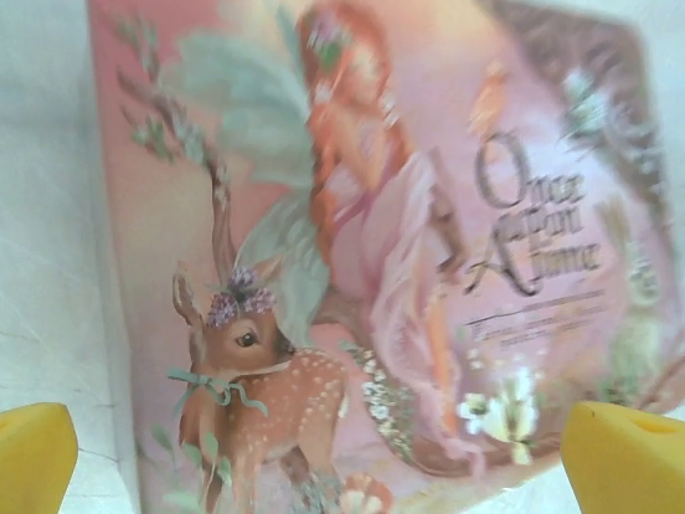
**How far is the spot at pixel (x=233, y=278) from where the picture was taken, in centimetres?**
approximately 12.3cm

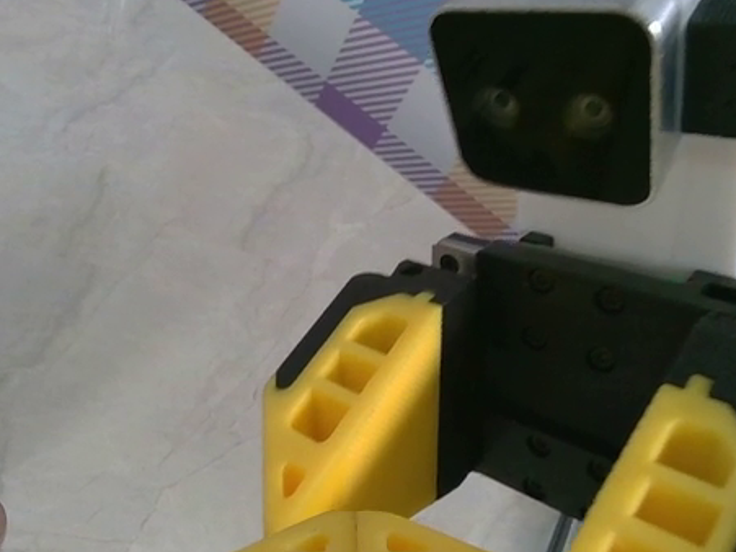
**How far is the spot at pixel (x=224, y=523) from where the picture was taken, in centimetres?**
approximately 39.3cm

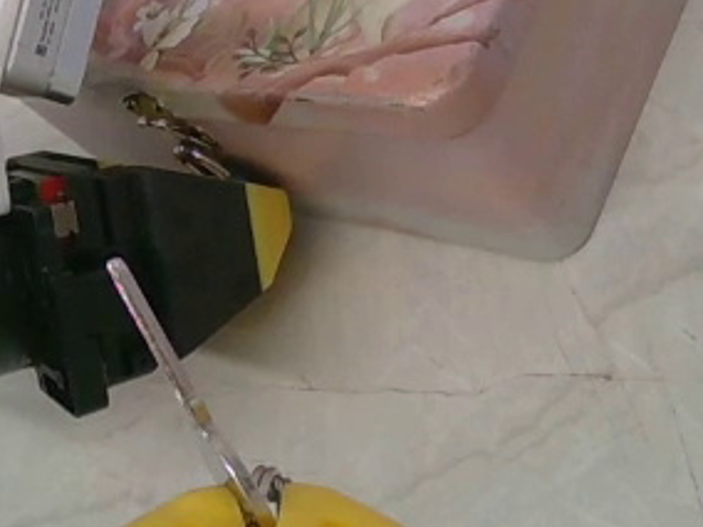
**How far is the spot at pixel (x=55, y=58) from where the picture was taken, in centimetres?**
approximately 27.1cm

